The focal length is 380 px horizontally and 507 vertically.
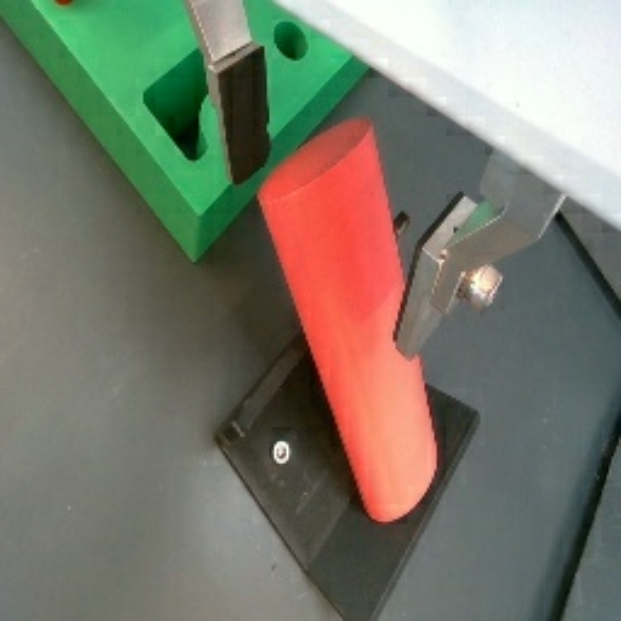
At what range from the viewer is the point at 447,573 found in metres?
0.243

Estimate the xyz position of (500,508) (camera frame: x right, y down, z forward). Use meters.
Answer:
(0.140, 0.106, 0.266)

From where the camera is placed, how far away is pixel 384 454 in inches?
7.38

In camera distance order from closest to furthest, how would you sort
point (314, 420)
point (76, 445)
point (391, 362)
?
point (391, 362) < point (76, 445) < point (314, 420)

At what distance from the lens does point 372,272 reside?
150 mm

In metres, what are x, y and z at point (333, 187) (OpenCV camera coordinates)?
(0.011, -0.032, 0.132)

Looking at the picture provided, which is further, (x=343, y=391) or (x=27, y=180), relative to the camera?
(x=27, y=180)

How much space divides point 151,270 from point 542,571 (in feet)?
1.005

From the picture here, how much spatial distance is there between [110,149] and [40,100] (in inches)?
1.92

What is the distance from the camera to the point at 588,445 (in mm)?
306

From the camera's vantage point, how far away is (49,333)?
0.655ft

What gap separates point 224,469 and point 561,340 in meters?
0.291

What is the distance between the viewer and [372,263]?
14.9 centimetres

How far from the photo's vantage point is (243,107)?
0.146 m

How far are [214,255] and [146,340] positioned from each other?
0.056 m

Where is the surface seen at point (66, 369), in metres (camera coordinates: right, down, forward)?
(-0.125, 0.024, 0.199)

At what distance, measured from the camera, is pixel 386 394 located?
0.174 metres

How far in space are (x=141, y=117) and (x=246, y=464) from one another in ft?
0.483

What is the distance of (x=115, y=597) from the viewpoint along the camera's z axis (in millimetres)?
184

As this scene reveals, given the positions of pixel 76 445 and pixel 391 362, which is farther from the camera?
pixel 76 445

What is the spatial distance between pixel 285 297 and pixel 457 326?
0.448 feet

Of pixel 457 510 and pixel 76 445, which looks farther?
pixel 457 510

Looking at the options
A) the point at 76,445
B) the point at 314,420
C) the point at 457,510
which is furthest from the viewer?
the point at 457,510
